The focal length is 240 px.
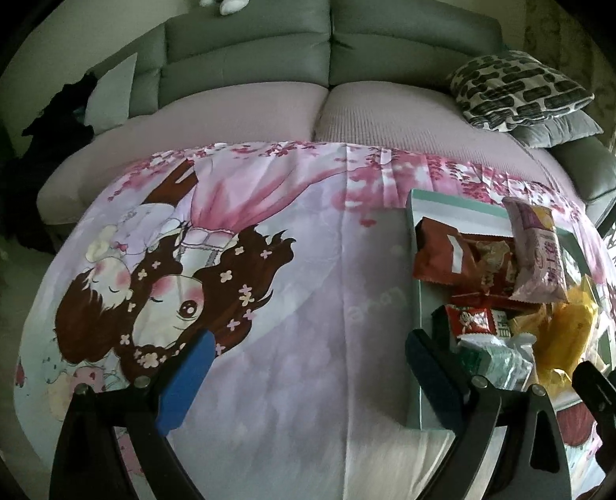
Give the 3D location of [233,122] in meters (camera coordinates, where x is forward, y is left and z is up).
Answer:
(0.494, 0.173, 0.302)

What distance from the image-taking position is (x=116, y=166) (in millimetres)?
486

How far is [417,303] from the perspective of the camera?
169mm

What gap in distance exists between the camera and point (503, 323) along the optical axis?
0.465 feet

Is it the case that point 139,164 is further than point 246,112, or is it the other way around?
point 246,112

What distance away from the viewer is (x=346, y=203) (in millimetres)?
269

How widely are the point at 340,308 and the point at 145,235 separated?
0.244m

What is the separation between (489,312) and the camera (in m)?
0.136

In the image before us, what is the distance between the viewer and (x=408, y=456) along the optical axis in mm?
113

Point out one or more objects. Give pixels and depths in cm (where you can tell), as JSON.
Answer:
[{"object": "cloth", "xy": [310, 269], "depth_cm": 21.8}, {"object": "printed sheet", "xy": [270, 348], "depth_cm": 17.5}, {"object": "sofa", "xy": [246, 56]}]

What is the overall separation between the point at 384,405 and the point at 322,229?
173mm

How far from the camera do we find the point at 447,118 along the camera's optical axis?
430mm

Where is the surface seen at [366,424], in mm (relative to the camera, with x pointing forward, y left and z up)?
(134, -41, -121)

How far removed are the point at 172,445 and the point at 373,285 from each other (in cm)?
22.0

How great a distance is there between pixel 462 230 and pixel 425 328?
0.446 feet

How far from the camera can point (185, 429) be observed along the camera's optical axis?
0.131 m

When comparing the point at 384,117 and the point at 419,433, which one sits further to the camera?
the point at 384,117

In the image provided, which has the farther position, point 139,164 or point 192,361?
point 139,164
